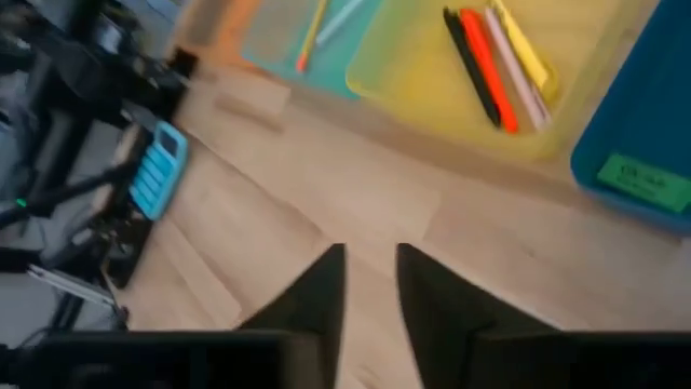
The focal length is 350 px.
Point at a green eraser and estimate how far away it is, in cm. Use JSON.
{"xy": [649, 183], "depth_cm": 22.8}
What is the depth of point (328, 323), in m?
0.061
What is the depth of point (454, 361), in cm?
6.8
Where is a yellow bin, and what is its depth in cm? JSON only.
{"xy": [406, 70], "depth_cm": 37.4}
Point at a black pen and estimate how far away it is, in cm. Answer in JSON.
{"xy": [455, 26], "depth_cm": 34.5}
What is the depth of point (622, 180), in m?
0.235
